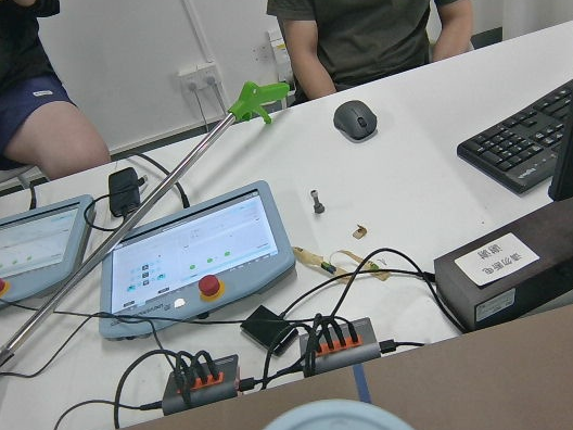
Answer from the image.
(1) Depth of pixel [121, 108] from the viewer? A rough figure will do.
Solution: 235 centimetres
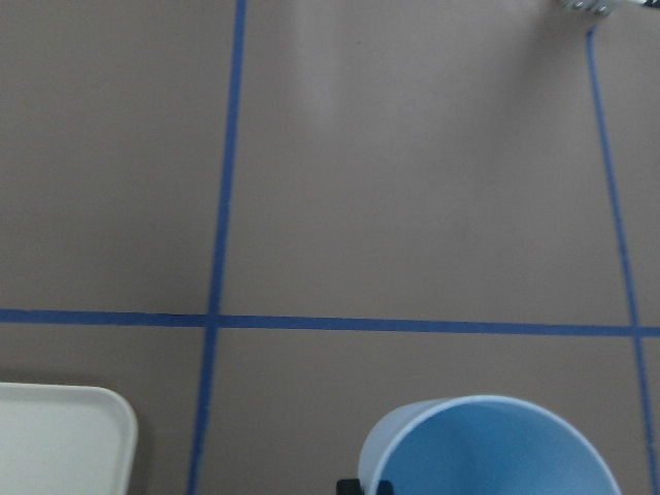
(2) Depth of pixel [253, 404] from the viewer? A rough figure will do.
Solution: 37 centimetres
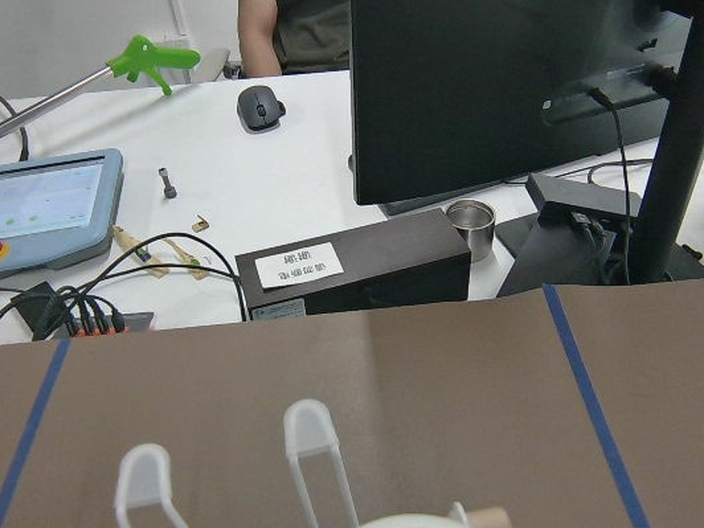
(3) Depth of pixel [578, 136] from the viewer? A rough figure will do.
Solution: 58 centimetres
